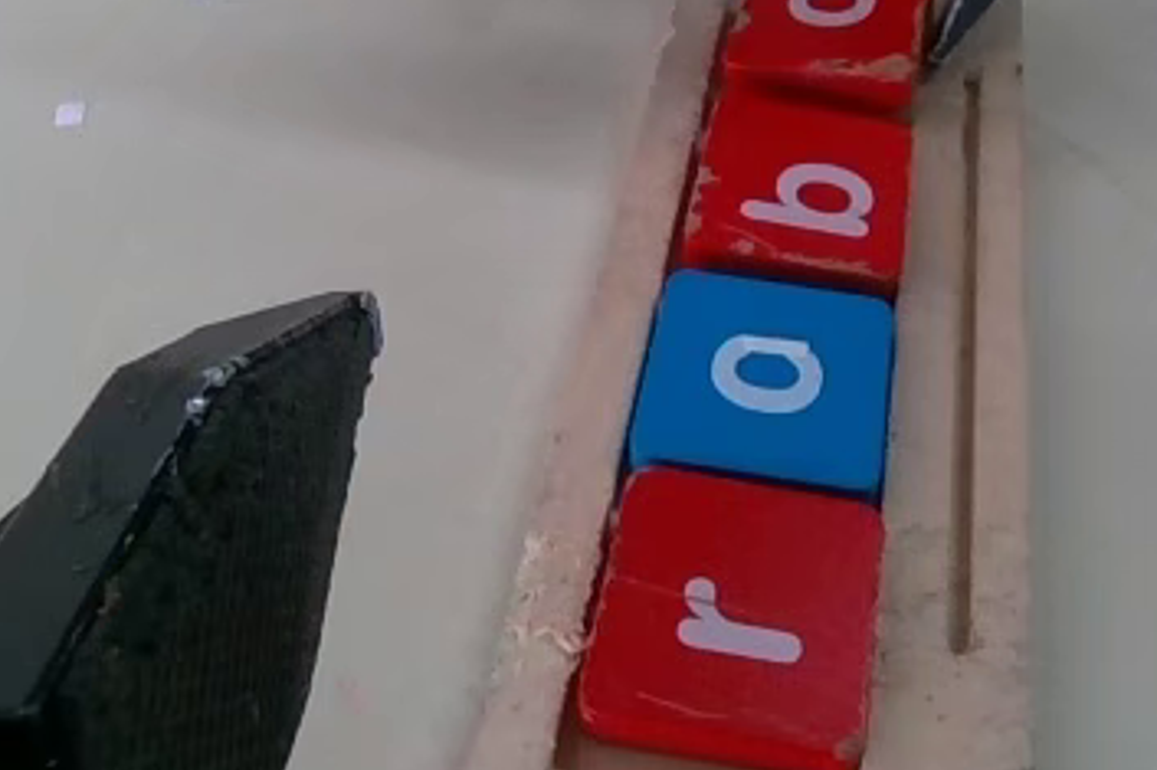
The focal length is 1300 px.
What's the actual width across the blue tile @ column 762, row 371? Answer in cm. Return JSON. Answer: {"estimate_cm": 3.1}
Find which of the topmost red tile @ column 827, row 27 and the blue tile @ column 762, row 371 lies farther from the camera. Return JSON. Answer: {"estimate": "topmost red tile"}
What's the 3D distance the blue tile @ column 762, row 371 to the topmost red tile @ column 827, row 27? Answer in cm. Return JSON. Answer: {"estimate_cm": 6.8}
